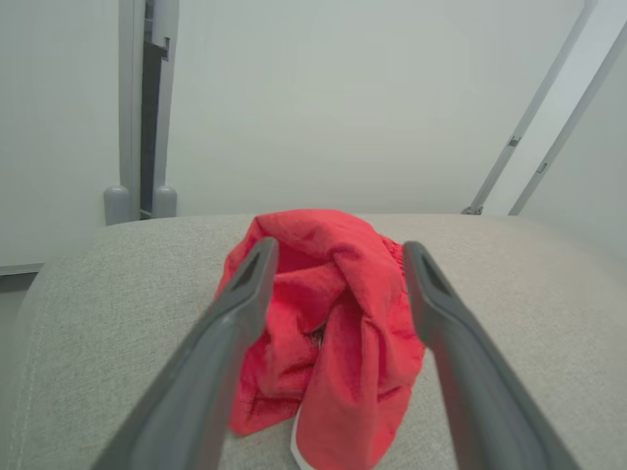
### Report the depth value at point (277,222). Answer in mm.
226

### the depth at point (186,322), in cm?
24.8

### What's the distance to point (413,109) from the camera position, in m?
0.799

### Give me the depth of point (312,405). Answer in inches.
6.5

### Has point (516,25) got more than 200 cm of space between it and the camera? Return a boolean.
false

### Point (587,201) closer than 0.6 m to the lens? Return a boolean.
false

